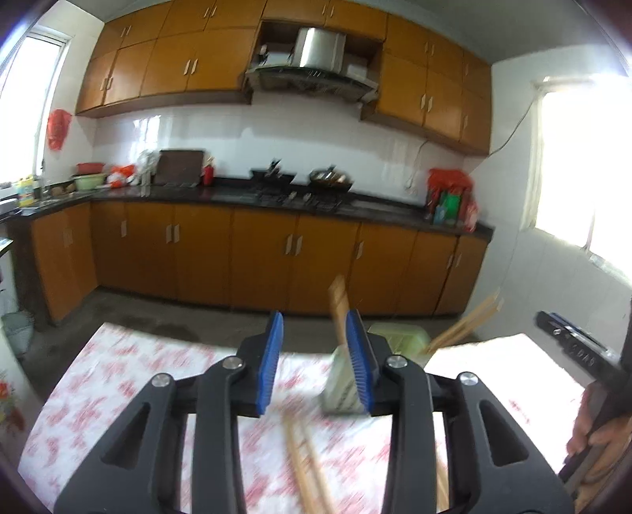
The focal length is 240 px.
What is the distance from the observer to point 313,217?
4.566ft

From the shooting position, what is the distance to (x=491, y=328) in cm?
148.9

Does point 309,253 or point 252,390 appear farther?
point 309,253

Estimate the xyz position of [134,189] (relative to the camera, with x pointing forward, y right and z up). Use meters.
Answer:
(1.394, -1.346, 0.515)

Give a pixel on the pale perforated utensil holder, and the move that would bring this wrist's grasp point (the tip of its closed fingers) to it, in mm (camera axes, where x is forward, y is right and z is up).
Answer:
[399, 336], offset (201, 126, -81)

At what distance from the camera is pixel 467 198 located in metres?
1.747

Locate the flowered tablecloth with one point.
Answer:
(119, 379)

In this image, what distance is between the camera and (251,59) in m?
1.172

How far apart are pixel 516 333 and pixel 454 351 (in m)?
1.347

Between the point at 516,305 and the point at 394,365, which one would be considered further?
the point at 516,305

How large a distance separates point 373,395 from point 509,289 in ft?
6.362

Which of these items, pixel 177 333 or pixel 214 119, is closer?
pixel 177 333

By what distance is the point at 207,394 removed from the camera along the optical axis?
63 mm

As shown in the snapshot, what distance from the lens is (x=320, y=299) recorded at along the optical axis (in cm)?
158.9

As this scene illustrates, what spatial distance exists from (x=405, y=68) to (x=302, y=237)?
1.464m

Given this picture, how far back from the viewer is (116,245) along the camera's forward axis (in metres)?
1.266

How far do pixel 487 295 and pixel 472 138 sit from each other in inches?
51.18

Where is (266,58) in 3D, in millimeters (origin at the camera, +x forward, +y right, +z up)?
(1432, -387, 1603)

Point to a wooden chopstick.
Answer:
[339, 300]

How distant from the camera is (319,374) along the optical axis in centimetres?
41.2
